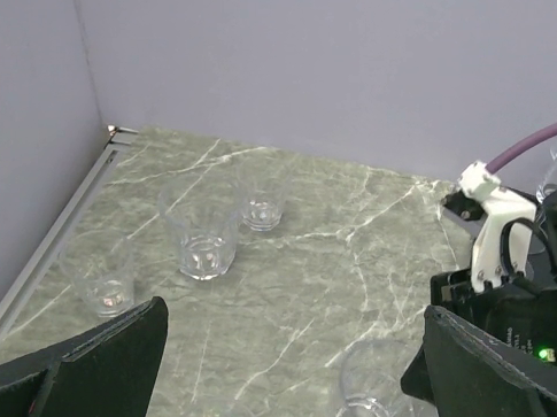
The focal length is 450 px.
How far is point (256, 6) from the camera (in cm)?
52.9
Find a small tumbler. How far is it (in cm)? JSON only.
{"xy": [98, 263], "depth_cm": 48.5}
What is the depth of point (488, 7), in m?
0.50
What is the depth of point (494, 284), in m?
0.29
